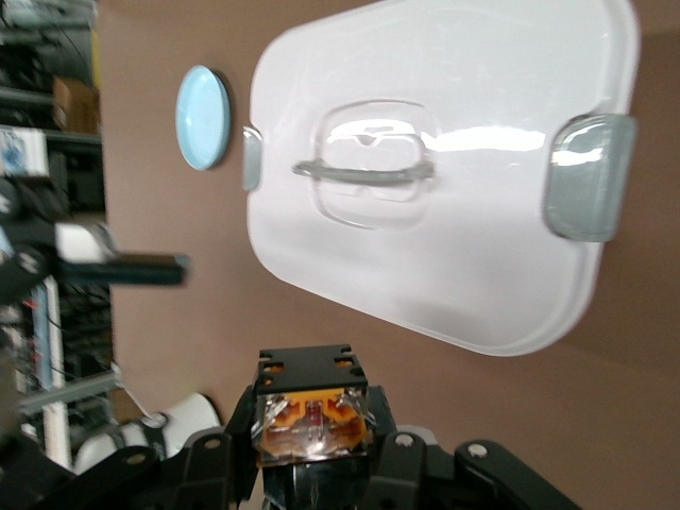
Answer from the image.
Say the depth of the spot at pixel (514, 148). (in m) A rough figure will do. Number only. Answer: 0.24
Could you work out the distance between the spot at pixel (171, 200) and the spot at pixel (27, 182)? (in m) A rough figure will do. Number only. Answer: 0.61
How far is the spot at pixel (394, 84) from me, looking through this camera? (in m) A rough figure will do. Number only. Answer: 0.30
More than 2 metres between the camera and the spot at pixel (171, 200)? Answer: No.
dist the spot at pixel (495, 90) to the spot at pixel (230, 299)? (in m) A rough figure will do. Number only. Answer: 0.66
